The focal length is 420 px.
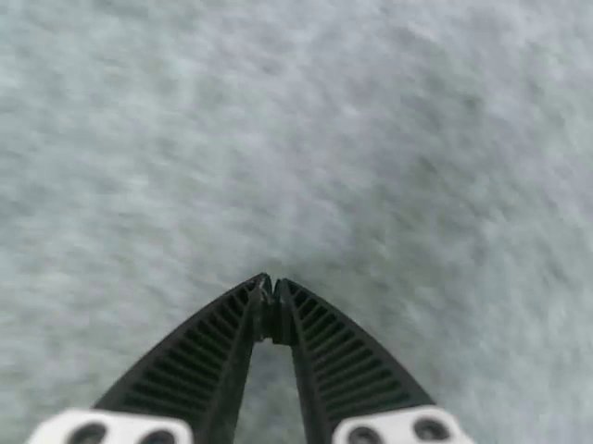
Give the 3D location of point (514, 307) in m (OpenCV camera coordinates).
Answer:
(0.082, 0.033, 0.155)

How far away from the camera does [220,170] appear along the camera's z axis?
136 mm

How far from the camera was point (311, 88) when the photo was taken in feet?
0.466

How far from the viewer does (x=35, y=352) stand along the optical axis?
0.126m

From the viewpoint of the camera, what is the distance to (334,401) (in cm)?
8.4

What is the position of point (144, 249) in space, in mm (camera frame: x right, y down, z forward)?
(-46, 10, 132)

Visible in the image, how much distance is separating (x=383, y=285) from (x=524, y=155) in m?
0.073

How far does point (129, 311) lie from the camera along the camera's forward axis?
0.430 feet

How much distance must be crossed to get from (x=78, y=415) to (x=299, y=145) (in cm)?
9.8

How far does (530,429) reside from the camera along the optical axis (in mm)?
157

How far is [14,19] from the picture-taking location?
0.403 feet

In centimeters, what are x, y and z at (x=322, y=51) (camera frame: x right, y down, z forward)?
(1.1, -5.6, 14.3)

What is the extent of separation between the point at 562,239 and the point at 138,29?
167mm

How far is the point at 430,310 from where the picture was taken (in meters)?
0.149

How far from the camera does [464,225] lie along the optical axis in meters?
0.152

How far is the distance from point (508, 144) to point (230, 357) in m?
0.126

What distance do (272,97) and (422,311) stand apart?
3.55 inches

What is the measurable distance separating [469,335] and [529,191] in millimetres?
58
